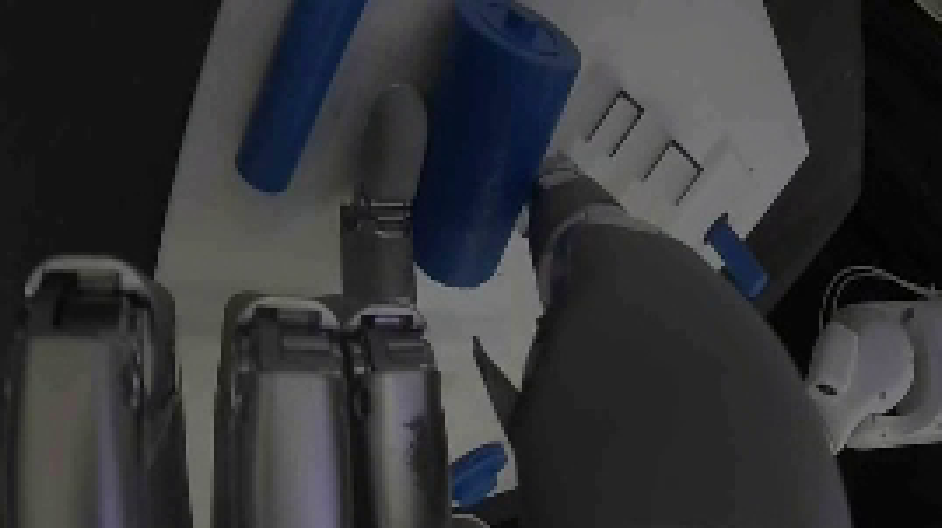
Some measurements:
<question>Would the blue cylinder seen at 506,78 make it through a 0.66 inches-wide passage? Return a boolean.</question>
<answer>false</answer>
